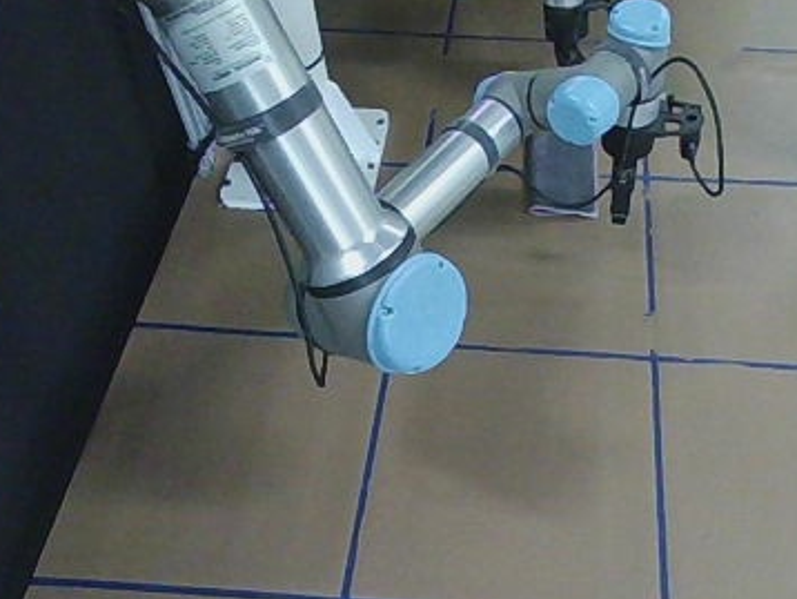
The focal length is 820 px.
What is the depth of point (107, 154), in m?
1.32
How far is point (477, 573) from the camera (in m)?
1.05
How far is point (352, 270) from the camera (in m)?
0.73
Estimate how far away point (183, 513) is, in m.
1.09
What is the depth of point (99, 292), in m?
1.35
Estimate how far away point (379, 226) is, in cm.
74.7
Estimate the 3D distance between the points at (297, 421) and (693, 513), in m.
0.56
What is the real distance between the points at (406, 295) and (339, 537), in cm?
45.5
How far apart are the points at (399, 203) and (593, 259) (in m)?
0.49
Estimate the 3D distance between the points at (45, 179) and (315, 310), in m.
0.60
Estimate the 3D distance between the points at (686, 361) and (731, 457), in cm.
16.7
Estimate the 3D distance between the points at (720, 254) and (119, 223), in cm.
101.2
